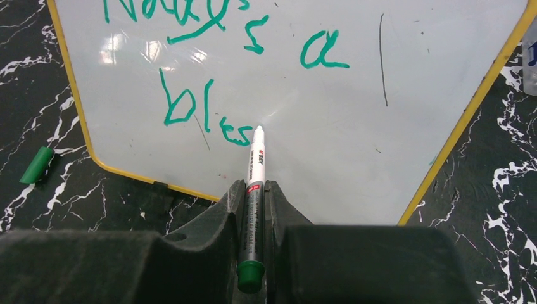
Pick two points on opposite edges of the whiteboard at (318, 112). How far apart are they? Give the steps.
Physical size ~ 29.8 cm
Edges: (78, 112), (463, 112)
Apparent size = 463 - 78 = 385 px
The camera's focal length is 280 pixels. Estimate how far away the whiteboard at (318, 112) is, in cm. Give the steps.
Depth = focal length * physical size / apparent size = 280 * 29.8 / 385 = 21.7 cm
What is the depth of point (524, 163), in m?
0.298
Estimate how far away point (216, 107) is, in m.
0.208
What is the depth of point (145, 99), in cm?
22.0
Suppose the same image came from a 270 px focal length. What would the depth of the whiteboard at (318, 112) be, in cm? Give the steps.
Depth = focal length * physical size / apparent size = 270 * 29.8 / 385 = 20.9 cm
